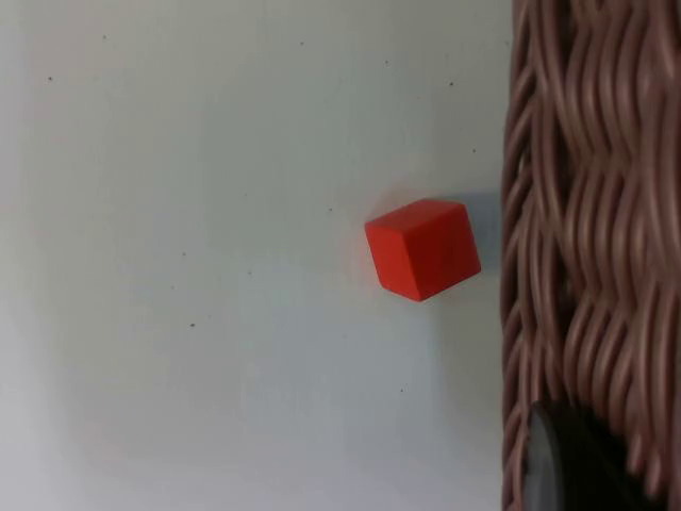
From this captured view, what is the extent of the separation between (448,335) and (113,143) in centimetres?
15.5

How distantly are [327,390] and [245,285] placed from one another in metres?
0.055

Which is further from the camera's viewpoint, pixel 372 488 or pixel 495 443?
pixel 495 443

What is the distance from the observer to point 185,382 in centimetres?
23.4

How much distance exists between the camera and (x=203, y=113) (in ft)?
0.734

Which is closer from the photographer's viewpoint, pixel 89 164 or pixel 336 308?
pixel 89 164

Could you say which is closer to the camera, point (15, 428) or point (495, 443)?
point (15, 428)

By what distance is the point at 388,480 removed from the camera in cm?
27.9

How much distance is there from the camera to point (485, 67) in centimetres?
27.1

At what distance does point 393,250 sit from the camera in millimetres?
241

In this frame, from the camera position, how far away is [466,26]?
26.4cm

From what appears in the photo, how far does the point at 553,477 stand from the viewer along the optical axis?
0.114 meters

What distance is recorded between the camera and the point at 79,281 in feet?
0.703

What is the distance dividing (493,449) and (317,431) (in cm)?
9.1

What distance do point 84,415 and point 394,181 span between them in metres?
0.141

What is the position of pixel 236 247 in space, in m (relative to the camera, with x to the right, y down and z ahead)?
(-0.039, -0.007, 0.235)

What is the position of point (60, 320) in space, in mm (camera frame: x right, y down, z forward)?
(-92, 17, 213)

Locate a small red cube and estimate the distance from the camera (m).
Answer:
(421,247), 0.236 m
